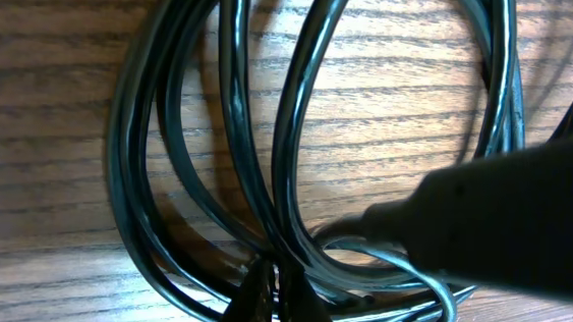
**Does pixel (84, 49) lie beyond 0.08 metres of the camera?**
no

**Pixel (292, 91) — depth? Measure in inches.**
2.9 inches

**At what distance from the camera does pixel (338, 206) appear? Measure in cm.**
10.0 centimetres

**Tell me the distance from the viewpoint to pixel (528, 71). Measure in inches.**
4.0 inches

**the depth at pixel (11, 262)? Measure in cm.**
7.3 centimetres

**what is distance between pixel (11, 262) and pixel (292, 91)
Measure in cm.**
7.5 centimetres

